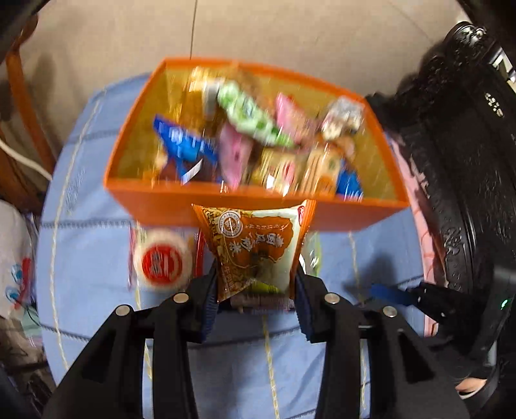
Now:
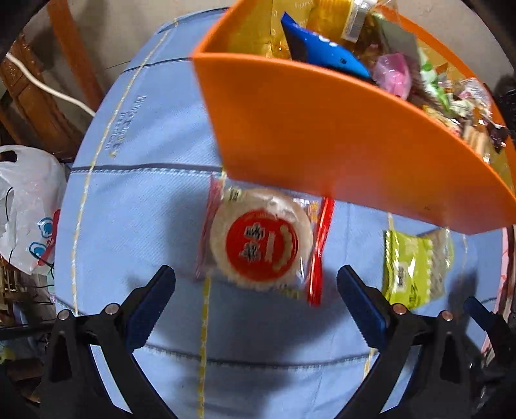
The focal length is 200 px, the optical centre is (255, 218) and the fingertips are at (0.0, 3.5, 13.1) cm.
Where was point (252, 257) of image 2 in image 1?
[157, 272]
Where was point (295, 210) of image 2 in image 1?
[177, 241]
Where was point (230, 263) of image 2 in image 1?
[145, 277]
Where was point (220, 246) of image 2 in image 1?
[139, 268]
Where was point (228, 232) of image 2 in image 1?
[141, 259]
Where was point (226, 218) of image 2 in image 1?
[139, 251]
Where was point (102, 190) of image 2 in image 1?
[66, 239]
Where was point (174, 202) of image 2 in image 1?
[113, 243]
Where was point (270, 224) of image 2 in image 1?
[164, 252]
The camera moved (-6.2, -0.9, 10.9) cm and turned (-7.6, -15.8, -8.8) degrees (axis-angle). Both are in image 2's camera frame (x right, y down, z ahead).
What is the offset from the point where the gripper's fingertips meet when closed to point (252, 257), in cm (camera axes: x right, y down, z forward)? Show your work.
Match in image 1: (157, 272)
Lens distortion: too large to triangulate
Depth by eye ≈ 14.2 cm
Right of the camera = (x − centre x) × depth ÷ focal length = (252 − 255) × 14.2 ÷ 200 = -0.2 cm
Down from the camera = (y − centre y) × depth ÷ focal length = (257 − 218) × 14.2 ÷ 200 = 2.8 cm
Offset = (right, down, depth) − fingertips = (-0.2, 2.8, 14.2) − (0.0, 3.5, 13.1) = (-0.2, -0.7, 1.1) cm
Would the fingertips close on that exact spot? maybe
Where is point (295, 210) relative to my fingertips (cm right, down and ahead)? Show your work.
Match in image 1: (177, 241)
Lens distortion: too large to triangulate
Depth by eye ≈ 14.7 cm
Right of the camera = (x − centre x) × depth ÷ focal length = (295 − 255) × 14.7 ÷ 200 = 2.9 cm
Down from the camera = (y − centre y) × depth ÷ focal length = (210 − 218) × 14.7 ÷ 200 = -0.6 cm
Offset = (right, down, depth) − fingertips = (2.9, -0.6, 14.7) − (0.0, 3.5, 13.1) = (2.9, -4.1, 1.6) cm
Would the fingertips close on that exact spot? no
